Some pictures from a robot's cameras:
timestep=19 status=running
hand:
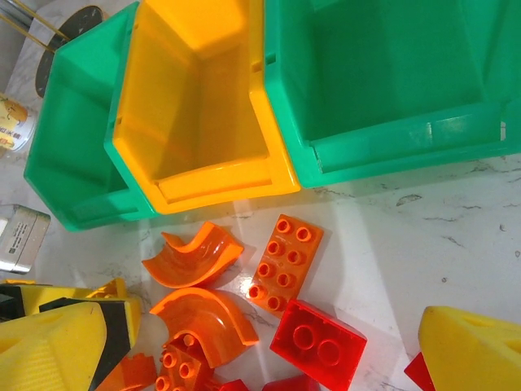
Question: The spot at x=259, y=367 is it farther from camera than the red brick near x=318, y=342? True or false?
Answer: true

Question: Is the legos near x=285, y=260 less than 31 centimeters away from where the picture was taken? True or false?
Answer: true

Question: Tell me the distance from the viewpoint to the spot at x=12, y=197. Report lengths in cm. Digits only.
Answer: 45.2

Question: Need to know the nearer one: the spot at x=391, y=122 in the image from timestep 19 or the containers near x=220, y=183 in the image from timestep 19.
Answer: spot at x=391, y=122 in the image from timestep 19

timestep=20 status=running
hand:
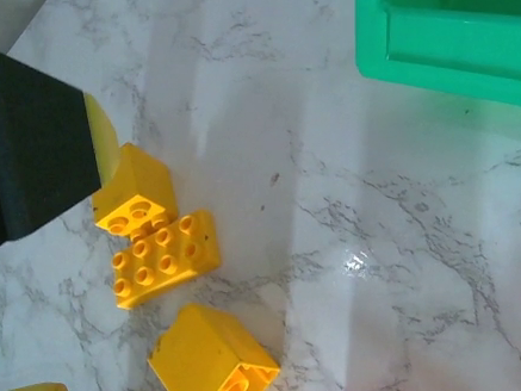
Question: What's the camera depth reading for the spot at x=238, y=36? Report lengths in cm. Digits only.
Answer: 30.2

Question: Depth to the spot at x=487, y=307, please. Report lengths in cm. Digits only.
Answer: 16.4

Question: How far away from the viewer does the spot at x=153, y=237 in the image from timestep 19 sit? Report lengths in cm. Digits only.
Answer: 29.2

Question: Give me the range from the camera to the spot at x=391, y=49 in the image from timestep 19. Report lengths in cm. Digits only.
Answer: 22.7

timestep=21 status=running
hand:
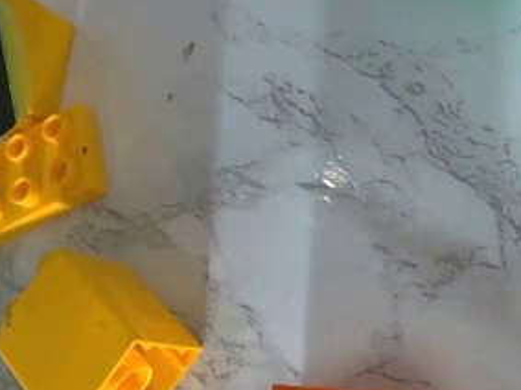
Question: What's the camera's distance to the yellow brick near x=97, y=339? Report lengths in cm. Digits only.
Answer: 18.3

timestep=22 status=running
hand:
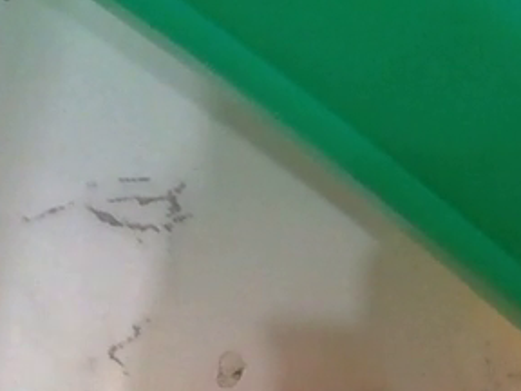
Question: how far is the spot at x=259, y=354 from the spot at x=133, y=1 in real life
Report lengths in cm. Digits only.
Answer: 5.6

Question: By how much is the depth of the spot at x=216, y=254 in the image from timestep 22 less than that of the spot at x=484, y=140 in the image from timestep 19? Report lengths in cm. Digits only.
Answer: 5.8

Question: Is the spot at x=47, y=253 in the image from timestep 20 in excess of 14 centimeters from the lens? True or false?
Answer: true

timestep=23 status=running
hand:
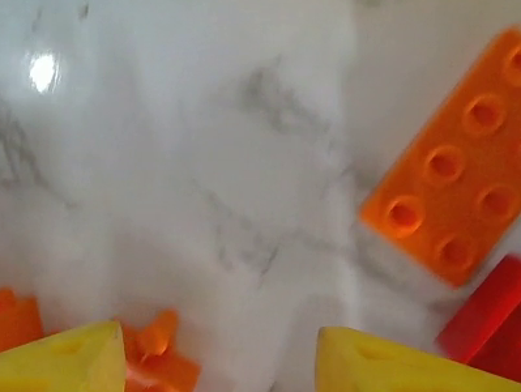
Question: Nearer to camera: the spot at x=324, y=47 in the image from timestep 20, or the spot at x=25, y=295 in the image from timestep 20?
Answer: spot at x=324, y=47 in the image from timestep 20

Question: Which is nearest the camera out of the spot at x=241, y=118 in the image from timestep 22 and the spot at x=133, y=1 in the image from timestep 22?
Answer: spot at x=133, y=1 in the image from timestep 22

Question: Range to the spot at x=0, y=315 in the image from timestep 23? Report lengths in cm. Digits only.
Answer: 13.7

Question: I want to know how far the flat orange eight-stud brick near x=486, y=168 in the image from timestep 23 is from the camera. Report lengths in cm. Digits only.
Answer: 13.4

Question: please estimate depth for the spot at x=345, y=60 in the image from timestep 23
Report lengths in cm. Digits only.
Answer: 14.6

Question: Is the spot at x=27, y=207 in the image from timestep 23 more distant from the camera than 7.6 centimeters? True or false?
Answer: true

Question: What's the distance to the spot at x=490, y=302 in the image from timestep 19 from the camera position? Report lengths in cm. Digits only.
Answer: 16.2

